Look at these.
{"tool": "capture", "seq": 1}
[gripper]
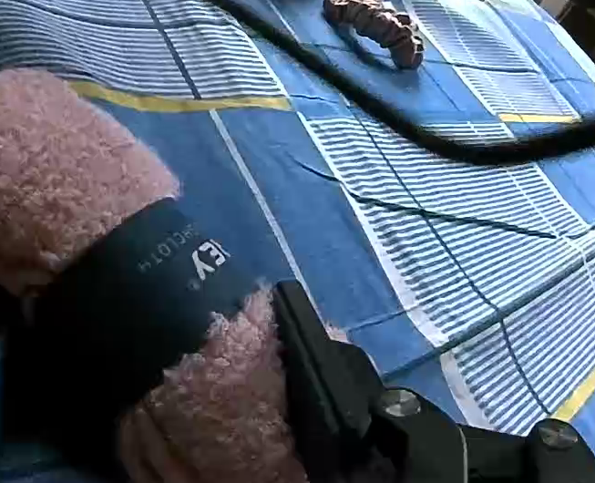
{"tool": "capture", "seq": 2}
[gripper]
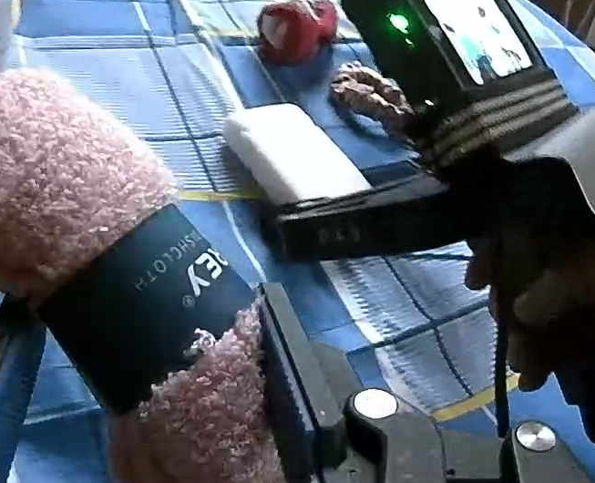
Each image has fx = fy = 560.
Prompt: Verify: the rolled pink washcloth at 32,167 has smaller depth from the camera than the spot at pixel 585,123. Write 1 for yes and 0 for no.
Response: 1

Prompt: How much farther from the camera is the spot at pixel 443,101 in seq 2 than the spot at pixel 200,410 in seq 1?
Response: 0.091 meters

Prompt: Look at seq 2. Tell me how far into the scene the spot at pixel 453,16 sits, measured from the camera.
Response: 0.195 meters

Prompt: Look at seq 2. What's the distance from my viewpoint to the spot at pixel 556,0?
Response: 1.799 meters

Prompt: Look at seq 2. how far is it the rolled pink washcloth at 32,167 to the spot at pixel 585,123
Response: 0.187 meters

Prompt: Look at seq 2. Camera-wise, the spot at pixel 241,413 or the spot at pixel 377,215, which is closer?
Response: the spot at pixel 241,413

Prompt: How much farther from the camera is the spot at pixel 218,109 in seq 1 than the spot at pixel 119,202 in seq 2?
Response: 0.088 meters

